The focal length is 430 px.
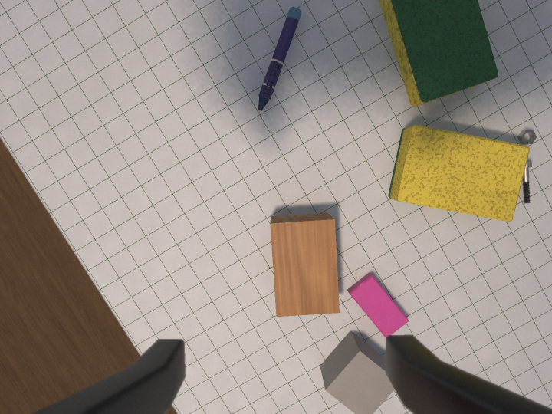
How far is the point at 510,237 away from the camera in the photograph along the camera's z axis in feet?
1.38

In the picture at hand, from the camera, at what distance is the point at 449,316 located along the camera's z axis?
429 millimetres

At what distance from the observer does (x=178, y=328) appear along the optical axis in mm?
429

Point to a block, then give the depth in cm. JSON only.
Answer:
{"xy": [304, 264], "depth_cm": 37.2}

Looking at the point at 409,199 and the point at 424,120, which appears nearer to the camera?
the point at 409,199

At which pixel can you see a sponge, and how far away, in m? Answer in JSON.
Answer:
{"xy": [458, 172], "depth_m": 0.379}

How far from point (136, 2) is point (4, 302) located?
1.26 meters

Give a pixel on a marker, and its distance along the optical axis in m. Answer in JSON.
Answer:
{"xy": [278, 57], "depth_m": 0.392}

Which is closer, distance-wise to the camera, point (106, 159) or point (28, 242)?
point (106, 159)

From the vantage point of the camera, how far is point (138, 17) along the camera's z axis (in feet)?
1.31

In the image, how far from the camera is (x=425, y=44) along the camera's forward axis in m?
0.37

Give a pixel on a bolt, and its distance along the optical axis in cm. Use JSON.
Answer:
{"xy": [527, 183], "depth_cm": 40.8}

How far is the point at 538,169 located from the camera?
0.41m

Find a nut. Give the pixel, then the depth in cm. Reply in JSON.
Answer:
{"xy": [530, 139], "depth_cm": 40.8}

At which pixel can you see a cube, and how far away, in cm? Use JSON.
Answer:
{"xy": [356, 376], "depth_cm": 38.5}

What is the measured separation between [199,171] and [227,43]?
0.12 meters

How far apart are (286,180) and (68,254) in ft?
3.64

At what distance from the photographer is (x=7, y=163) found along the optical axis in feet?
4.20

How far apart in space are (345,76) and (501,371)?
333 mm

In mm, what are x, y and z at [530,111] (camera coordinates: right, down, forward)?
(242, -91, 409)

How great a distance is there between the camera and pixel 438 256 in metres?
0.42

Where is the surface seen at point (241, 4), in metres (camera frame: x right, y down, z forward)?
(-0.032, -0.187, 0.399)

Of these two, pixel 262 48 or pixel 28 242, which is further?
pixel 28 242
